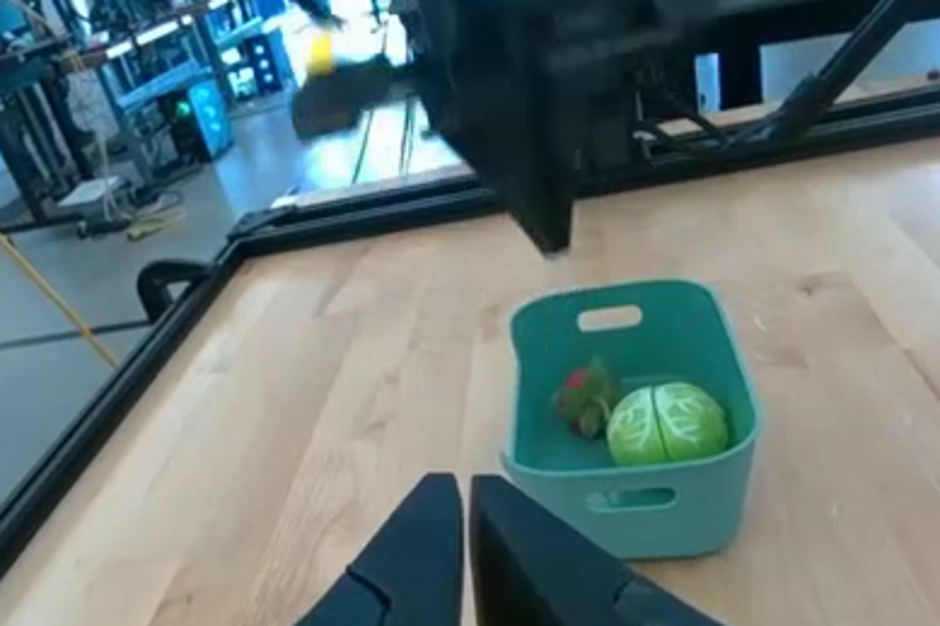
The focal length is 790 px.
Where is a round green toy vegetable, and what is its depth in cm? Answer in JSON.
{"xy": [670, 419], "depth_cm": 34.3}
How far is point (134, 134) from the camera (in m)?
4.326
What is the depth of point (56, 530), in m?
0.462
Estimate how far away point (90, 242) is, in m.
4.037
